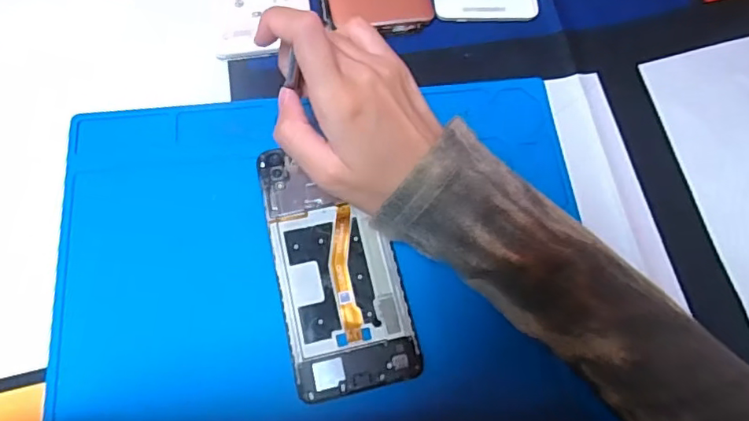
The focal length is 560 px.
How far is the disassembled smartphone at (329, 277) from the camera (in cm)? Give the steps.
Edges: (280, 149), (342, 396)
Real span across the line of sight ≈ 15.2 cm
Apparent span = √((342 - 280)² + (396 - 149)²) = 255 px
Distance = focal length × real span / apparent span = 560 × 15.2 / 255 = 33.4 cm
